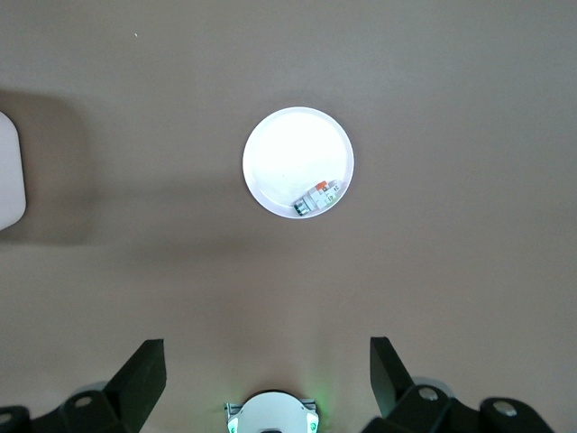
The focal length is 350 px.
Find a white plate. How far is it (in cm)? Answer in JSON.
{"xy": [297, 149], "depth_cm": 58.7}
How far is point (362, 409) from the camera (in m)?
0.732
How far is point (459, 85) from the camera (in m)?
0.572
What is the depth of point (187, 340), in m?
0.677
